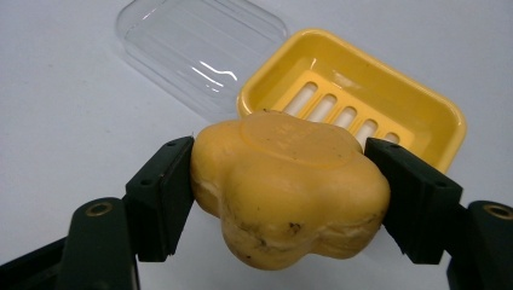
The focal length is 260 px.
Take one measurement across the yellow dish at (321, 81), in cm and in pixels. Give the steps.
Real size ≈ 13.2 cm
Opposite edges: (262, 67), (465, 124)
Size in the image = sqrt((465 - 262)^2 + (124 - 67)^2) = 211 px
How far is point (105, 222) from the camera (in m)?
0.062
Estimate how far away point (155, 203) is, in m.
0.067
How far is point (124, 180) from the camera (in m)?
0.185
